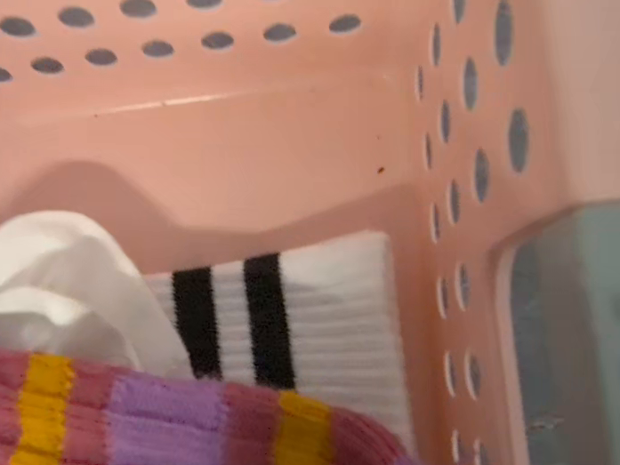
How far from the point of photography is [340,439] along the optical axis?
118mm

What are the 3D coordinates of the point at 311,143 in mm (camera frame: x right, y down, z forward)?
(-1, -21, 158)

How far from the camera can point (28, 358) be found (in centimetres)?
11.9

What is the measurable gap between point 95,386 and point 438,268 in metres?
0.078

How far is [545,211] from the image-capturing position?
0.266 ft

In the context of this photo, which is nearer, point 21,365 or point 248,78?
point 21,365

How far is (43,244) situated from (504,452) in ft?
0.341

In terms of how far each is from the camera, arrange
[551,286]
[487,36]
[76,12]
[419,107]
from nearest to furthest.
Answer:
[551,286]
[487,36]
[76,12]
[419,107]

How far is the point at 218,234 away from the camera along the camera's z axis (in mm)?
154

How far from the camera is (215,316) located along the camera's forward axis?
148 mm

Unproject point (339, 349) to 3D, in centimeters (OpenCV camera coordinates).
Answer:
(0.6, 2.6, 14.6)

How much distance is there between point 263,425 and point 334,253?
46 mm

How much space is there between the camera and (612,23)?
78 millimetres

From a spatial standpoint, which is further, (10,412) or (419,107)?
(419,107)

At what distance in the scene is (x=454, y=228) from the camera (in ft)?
0.416

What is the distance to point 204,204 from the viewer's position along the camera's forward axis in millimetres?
155

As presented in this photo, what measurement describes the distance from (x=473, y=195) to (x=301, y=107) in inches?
2.44

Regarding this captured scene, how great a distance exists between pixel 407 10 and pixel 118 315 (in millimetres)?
90

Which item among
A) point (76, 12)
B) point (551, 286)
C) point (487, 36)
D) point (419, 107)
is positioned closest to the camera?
point (551, 286)

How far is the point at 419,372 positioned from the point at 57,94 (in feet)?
0.371

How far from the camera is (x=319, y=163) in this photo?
157 mm

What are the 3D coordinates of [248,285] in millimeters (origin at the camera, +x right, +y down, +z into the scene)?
(-16, 12, 149)

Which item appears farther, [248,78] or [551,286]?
[248,78]
